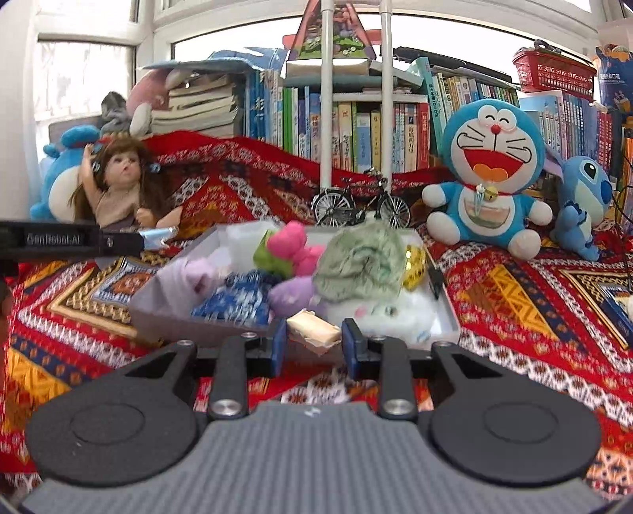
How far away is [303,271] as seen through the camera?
0.29 meters

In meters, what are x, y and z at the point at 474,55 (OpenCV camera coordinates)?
(0.405, -0.493, 0.535)

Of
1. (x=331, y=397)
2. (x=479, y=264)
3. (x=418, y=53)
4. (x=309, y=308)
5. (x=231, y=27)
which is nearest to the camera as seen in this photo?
(x=331, y=397)

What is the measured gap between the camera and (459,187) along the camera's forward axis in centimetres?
42.6

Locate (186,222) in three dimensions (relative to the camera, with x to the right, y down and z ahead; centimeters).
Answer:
(-24.0, -5.6, 52.4)

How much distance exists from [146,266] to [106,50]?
2.201ft

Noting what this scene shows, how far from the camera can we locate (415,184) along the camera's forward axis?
50.0 centimetres

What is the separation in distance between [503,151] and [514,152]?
0.060 ft

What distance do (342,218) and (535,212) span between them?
0.33 meters

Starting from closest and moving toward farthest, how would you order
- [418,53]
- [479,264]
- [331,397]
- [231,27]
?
1. [331,397]
2. [479,264]
3. [418,53]
4. [231,27]

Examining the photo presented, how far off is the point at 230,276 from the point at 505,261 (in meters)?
0.38

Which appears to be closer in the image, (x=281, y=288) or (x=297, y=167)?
(x=281, y=288)

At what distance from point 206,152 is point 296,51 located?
0.952 ft

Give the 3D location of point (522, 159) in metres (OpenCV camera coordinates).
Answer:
(0.303, -0.133, 0.331)

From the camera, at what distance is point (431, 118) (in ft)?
1.60

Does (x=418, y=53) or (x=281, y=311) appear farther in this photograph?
(x=418, y=53)

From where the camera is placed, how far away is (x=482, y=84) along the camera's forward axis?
0.47 meters

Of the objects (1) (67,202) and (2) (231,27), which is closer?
(1) (67,202)

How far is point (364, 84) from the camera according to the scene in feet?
1.58

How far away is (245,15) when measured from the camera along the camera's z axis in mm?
589

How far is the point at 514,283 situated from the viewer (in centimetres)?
31.7

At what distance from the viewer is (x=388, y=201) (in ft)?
1.61

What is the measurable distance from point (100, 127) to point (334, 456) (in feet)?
2.69
